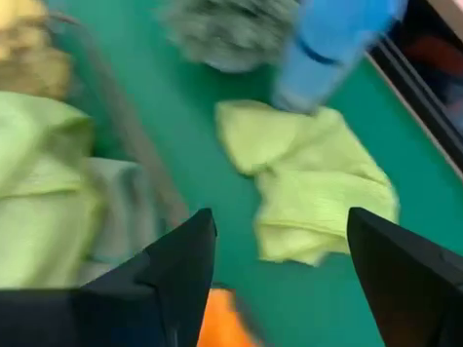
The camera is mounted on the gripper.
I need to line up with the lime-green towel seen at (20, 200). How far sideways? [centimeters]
left 17.0

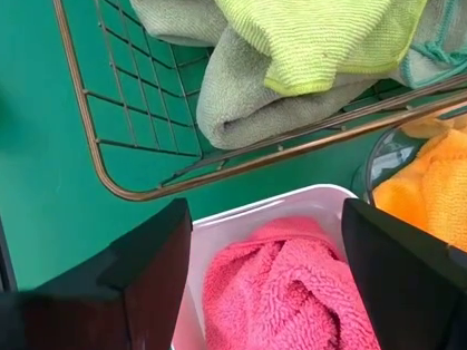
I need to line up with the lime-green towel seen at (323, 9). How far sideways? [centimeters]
right 3.2

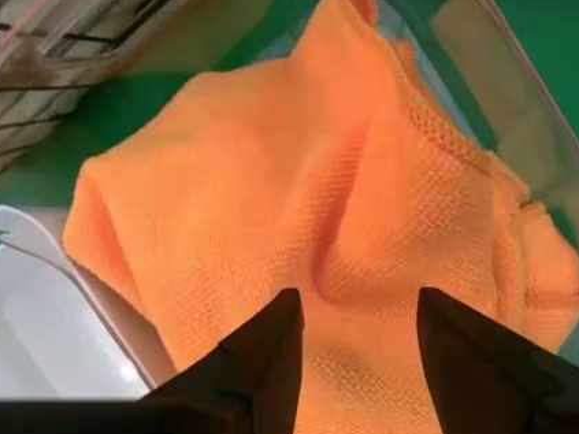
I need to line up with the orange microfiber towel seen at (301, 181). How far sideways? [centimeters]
left 1.5

